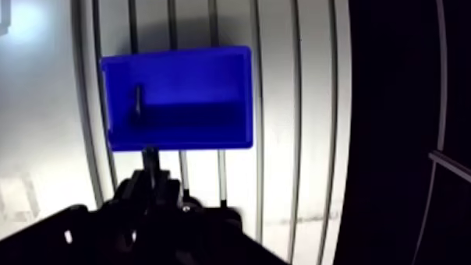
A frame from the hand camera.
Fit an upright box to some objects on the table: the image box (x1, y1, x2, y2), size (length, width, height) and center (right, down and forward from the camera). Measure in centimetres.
1. blue plastic bin: [101, 47, 253, 151]; [16.1, 10.1, 7.0]; [-6.7, -3.9, 32.4] cm

